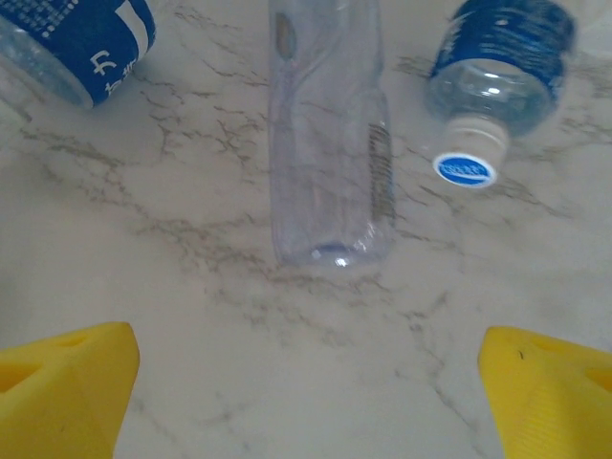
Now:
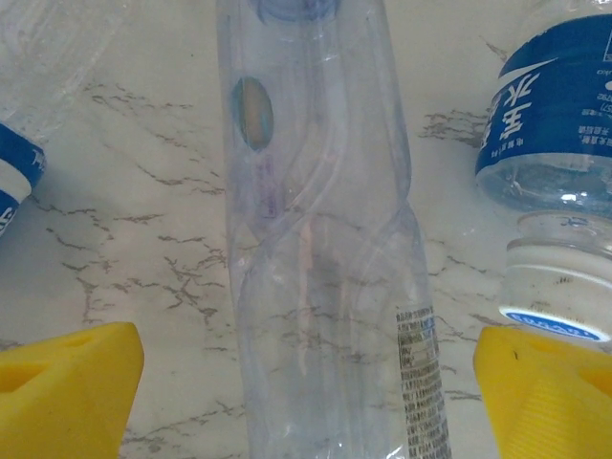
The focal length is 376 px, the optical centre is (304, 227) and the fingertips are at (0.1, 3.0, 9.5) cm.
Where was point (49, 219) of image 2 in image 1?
[142, 86]
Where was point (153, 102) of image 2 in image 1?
[215, 22]
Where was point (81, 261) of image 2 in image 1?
[162, 115]
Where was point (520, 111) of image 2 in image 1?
[454, 41]
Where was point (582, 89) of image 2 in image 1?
[487, 24]
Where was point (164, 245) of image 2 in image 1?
[217, 112]
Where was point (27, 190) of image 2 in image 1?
[145, 50]
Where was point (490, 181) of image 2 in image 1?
[434, 88]
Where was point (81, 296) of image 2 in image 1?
[160, 137]
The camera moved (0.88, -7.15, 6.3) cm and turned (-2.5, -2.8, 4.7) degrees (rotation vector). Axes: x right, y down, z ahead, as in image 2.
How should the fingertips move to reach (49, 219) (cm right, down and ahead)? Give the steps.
Same point in image 1: (142, 86)
Lens distortion: small
Without the rotation = (142, 86) rotated by (2.5, 2.8, -4.7) degrees = (149, 83)
Disparity in y = 83 - 219 = -136 px
Pixels from centre = 83 - 227 = -144 px
Depth = (focal length * move down - pixels from centre * move ahead) / disparity = (376 * (-7.15) - (-144) * 6.3) / (-136) = (-2688.4 - (-907.2)) / (-136) = -1781.2 / (-136) = 13.1 cm
Right of the camera = (x - centre x) * depth / focal length = (49 - 304) * 13.1 / 376 = -8.9 cm
Down from the camera = (y - centre y) * depth / focal length = (219 - 227) * 13.1 / 376 = -0.3 cm
From the fingertips = (right, down, depth) - fingertips = (-8.9, -0.3, 13.1) - (0.1, 3.0, 9.5) = (-9.0, -3.3, 3.6) cm
Between the fingers? no
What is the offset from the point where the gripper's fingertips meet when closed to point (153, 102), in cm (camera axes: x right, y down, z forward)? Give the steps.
Same point in image 1: (215, 22)
Lens distortion: small
Without the rotation = (215, 22) rotated by (2.5, 2.8, -4.7) degrees = (215, 10)
Disparity in y = 10 - 102 = -92 px
Pixels from centre = 10 - 227 = -217 px
Depth = (focal length * move down - pixels from centre * move ahead) / disparity = (376 * (-7.15) - (-217) * 6.3) / (-92) = (-2688.4 - (-1367.1)) / (-92) = -1321.3 / (-92) = 14.4 cm
Right of the camera = (x - centre x) * depth / focal length = (153 - 304) * 14.4 / 376 = -5.8 cm
Down from the camera = (y - centre y) * depth / focal length = (102 - 227) * 14.4 / 376 = -4.8 cm
From the fingertips = (right, down, depth) - fingertips = (-5.8, -4.8, 14.4) - (0.1, 3.0, 9.5) = (-5.9, -7.8, 4.9) cm
Between the fingers? no
